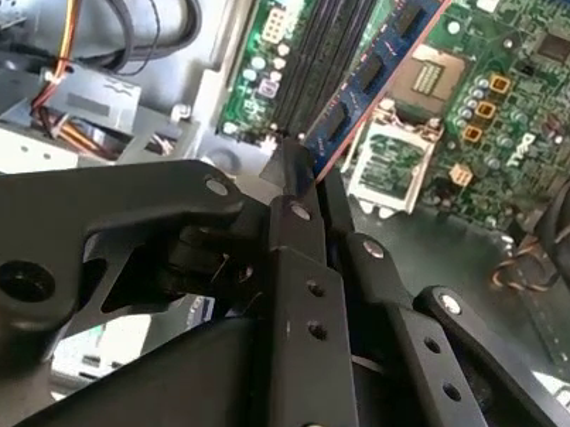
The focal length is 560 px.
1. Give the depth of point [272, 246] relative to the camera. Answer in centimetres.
~10.3 centimetres
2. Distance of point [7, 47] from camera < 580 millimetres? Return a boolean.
True
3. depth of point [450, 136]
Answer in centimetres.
~38.1 centimetres
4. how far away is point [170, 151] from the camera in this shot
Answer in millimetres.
~346 millimetres
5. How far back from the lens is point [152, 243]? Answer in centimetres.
~10.3 centimetres
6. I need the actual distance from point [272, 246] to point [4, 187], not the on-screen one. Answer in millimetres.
~45 millimetres
